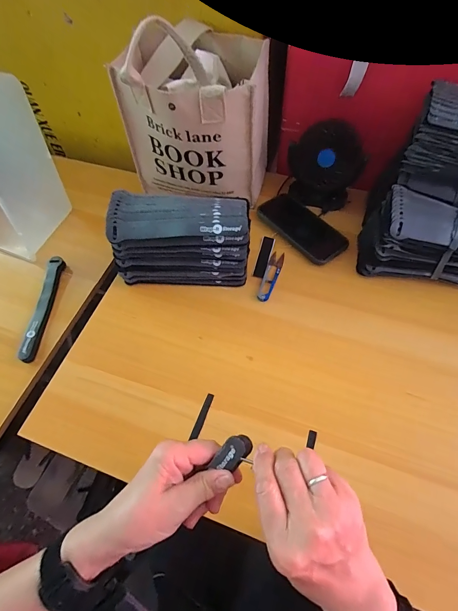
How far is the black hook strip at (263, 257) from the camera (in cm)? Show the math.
Edge pixels: (269, 237), (258, 278)
Actual span: about 7.3 cm
Span in the image = sqrt((269 - 258)^2 + (278 - 237)^2) = 42 px
Focal length: about 310 px
Distance from the camera = focal length * actual span / span in the image = 310 * 7.3 / 42 = 53.9 cm
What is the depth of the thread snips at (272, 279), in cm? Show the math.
Edge pixels: (281, 253), (264, 302)
Actual span: about 8.4 cm
Span in the image = sqrt((281 - 264)^2 + (302 - 253)^2) = 52 px
Distance from the camera = focal length * actual span / span in the image = 310 * 8.4 / 52 = 50.1 cm
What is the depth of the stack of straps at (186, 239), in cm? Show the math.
Edge pixels: (106, 236), (249, 240)
Actual span: about 22.6 cm
Span in the image = sqrt((249 - 106)^2 + (240 - 236)^2) = 143 px
Distance from the camera = focal length * actual span / span in the image = 310 * 22.6 / 143 = 49.0 cm
